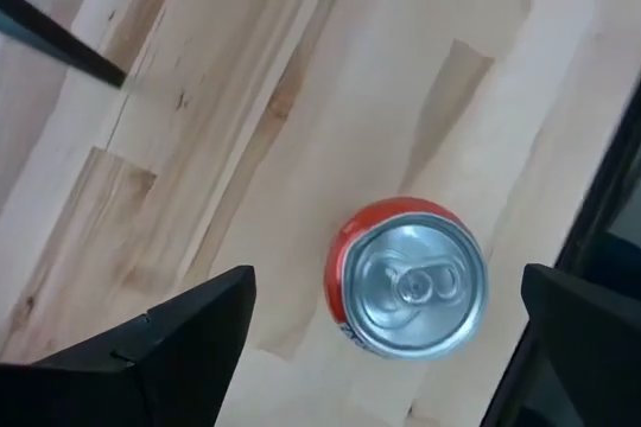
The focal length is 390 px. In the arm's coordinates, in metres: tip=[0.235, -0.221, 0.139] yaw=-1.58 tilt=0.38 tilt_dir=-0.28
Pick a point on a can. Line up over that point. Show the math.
Can: at (406, 272)
Where the gripper would land: (377, 271)
Error right in the picture ≈ 0.011 m
Error up in the picture ≈ 0.000 m
Picture right, in the arm's axes = (cos(yaw), sin(yaw)) = (cos(-1.58), sin(-1.58)) = (-0.009, -1.000)
Picture up, in the arm's axes = (-sin(yaw), cos(yaw)) = (1.000, -0.009)
Move = error right × picture right + error up × picture up = 0.011 × (-0.009, -1.000) + 0.000 × (1.000, -0.009) = (0.000, -0.011) m
Goal = tip + move = (0.235, -0.221) + (0.000, -0.011) = (0.235, -0.232) m
Length of the move = √(0.000² + (-0.011)²) = 0.011 m
Lined up before the move (within 0.02 m)? 0.011 < 0.02, so yes
